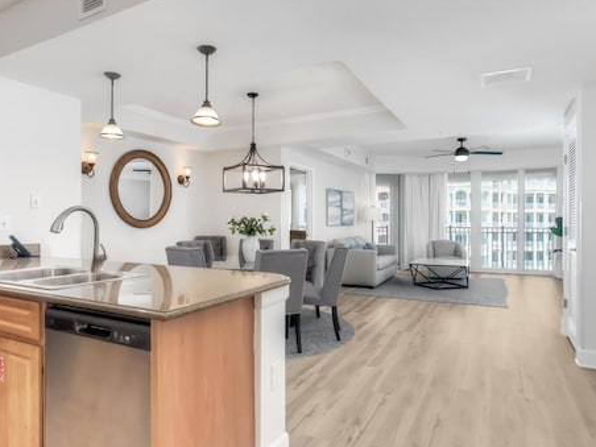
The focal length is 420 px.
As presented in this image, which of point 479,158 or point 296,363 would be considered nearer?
point 296,363

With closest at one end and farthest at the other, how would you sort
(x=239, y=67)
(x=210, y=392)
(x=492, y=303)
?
(x=210, y=392) → (x=239, y=67) → (x=492, y=303)

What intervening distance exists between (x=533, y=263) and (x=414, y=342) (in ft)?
20.4

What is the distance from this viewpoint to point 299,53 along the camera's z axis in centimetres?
276

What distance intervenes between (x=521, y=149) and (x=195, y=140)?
6.61m

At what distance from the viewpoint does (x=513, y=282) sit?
794cm

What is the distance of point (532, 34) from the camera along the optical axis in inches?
105

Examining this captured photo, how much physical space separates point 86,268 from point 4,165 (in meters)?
1.30

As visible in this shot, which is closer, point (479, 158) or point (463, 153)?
point (463, 153)

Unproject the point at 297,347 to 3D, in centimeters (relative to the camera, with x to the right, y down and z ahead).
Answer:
(-1, 109, 374)

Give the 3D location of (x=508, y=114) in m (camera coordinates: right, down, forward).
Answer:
(2.26, -1.19, 4.68)

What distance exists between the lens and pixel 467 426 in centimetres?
248

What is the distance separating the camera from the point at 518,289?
7217 millimetres

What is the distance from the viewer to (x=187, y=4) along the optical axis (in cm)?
208

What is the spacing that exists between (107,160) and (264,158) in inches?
86.5

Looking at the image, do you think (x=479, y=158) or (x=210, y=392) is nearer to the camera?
(x=210, y=392)

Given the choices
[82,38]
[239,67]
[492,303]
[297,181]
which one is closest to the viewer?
[82,38]

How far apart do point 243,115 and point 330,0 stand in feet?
11.0

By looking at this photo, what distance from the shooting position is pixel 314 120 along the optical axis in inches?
221

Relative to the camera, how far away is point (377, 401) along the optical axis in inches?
110

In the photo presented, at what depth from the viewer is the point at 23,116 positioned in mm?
3141

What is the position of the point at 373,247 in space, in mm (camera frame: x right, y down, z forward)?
(1436, 451, 8196)

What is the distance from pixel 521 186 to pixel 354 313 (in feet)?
19.0
